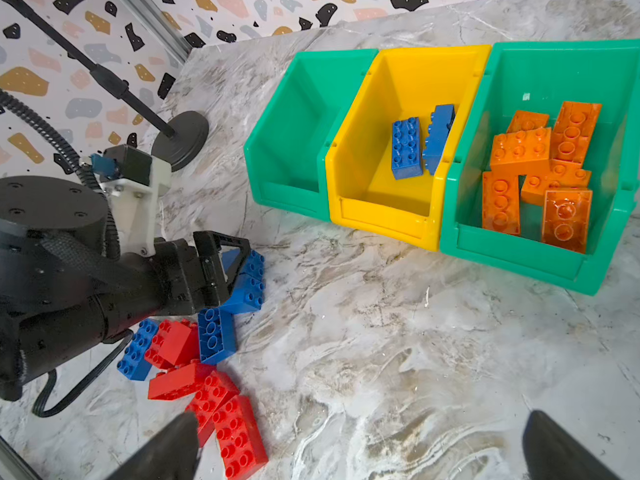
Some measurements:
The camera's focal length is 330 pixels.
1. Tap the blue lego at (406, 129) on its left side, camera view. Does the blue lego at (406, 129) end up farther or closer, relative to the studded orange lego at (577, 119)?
closer
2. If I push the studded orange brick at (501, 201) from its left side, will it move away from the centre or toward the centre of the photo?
away from the centre
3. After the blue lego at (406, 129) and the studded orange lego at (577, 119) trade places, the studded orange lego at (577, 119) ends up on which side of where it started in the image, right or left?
left
